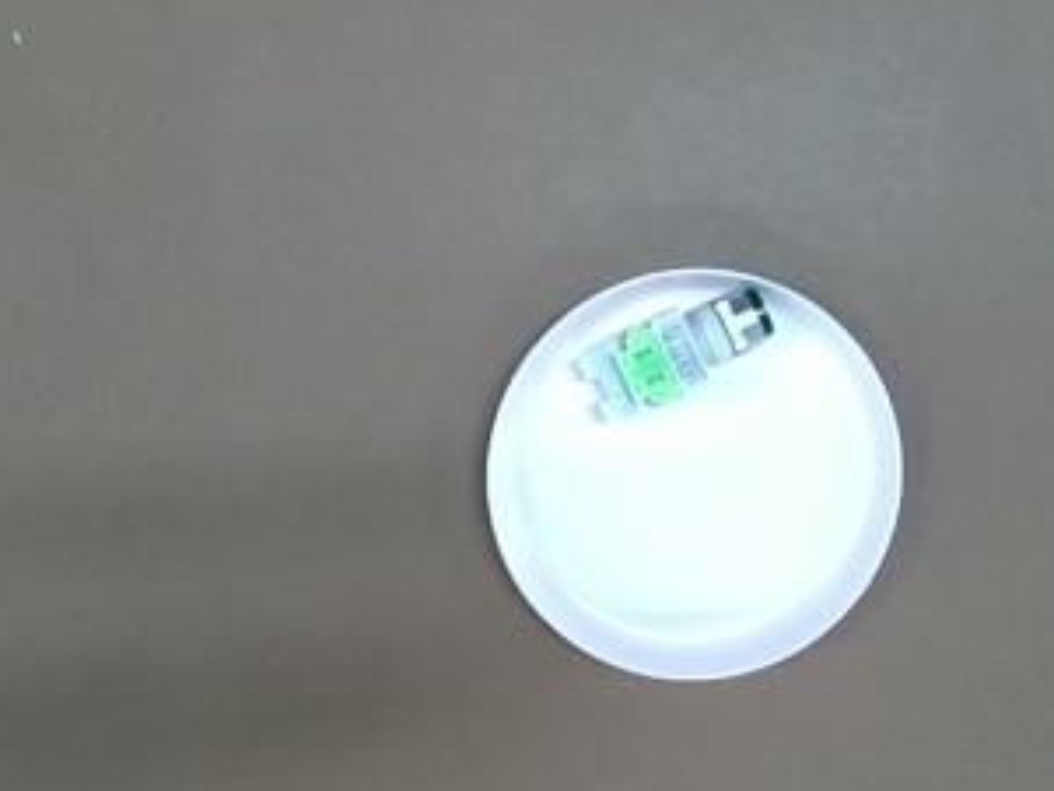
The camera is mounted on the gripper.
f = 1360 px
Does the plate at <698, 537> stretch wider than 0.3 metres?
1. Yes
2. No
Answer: 2
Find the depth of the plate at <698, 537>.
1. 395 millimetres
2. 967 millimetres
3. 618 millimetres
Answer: 3
